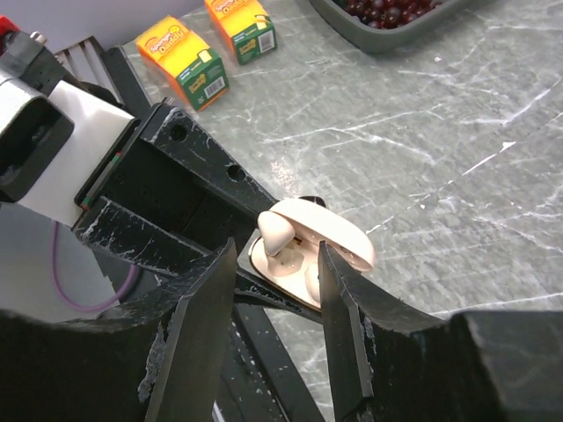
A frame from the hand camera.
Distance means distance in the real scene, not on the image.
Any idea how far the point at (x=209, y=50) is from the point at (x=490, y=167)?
Roughly 438mm in a straight line.
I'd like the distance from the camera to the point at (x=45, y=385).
Close to 41mm.
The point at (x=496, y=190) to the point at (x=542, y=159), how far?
Around 86mm, point to point.
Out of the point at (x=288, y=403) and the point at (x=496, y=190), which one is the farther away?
That's the point at (x=496, y=190).
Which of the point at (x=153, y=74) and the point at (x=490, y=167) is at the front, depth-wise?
The point at (x=490, y=167), by the look of it.
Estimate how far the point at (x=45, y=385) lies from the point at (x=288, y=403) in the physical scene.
I'd say 422mm.
